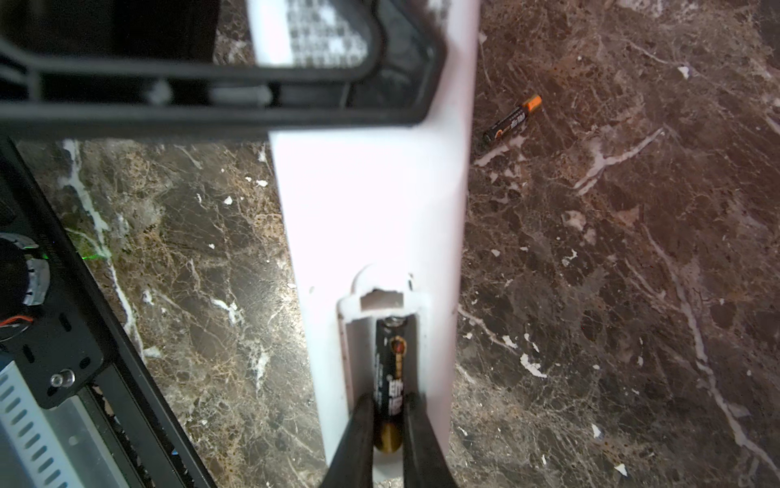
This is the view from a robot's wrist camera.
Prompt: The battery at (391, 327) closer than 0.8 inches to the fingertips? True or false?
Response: False

